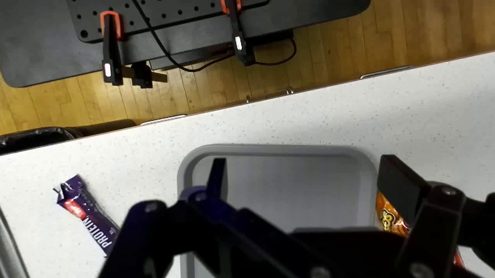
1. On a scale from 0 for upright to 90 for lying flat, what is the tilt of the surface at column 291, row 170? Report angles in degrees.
89
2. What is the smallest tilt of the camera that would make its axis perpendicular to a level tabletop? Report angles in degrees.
11
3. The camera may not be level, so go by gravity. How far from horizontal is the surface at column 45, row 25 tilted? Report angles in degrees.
1
